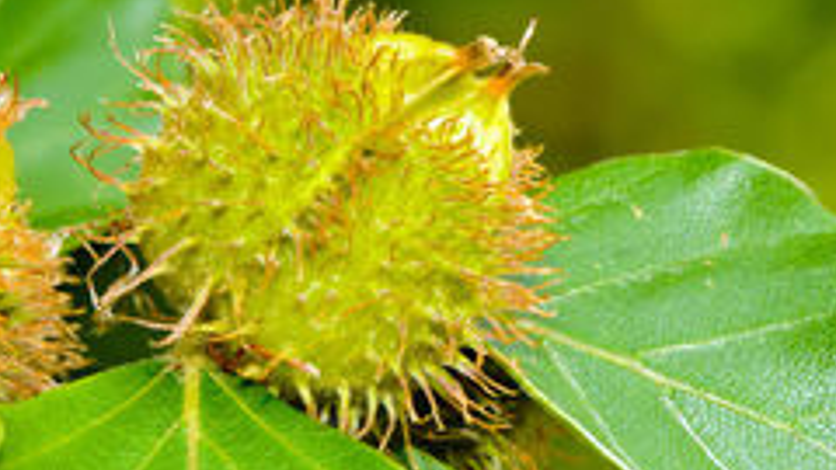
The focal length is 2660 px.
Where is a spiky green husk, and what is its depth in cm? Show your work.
Pixel: (339, 207)
Edge pixels: (193, 19), (482, 405)
Apparent size = √((482 - 193)² + (405 - 19)²) = 482 px
Actual size ≈ 2.3 cm
Distance = focal length × actual size / apparent size = 2660 × 2.3 / 482 = 12.7 cm
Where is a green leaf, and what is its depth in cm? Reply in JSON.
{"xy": [820, 409], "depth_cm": 13.5}
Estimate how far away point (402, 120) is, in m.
0.12
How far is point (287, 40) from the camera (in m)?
0.13
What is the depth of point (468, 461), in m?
0.14
